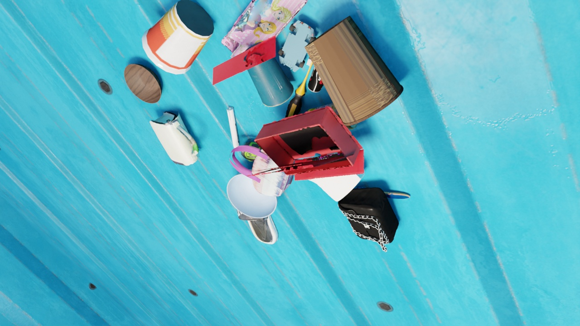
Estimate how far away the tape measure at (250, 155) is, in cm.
112.2
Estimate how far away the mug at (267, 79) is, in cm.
89.1
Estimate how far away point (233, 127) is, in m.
1.10
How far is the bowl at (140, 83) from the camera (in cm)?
113.1
